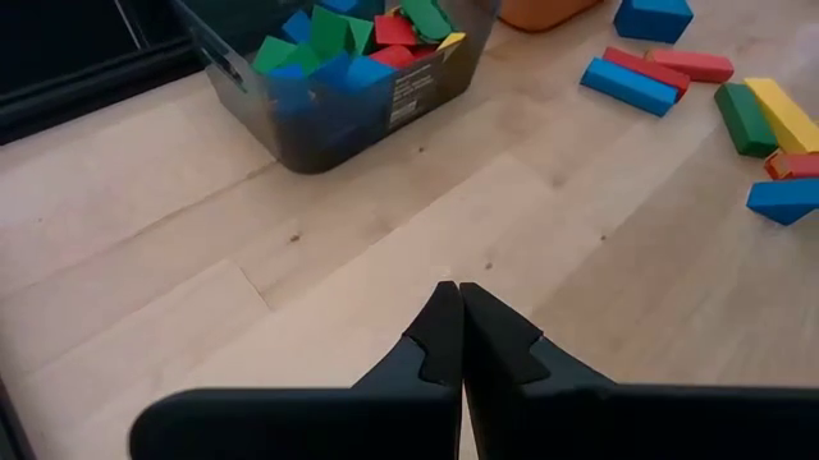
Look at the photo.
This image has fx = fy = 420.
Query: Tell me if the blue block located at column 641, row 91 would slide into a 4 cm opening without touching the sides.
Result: Yes
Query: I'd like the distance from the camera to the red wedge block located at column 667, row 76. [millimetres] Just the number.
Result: 358
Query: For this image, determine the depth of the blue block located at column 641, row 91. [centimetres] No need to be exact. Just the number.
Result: 34
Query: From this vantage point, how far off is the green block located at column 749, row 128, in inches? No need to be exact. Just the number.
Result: 13
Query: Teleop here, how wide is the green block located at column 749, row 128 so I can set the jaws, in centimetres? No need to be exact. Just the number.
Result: 3
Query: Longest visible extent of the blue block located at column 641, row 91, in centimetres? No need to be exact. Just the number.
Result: 7
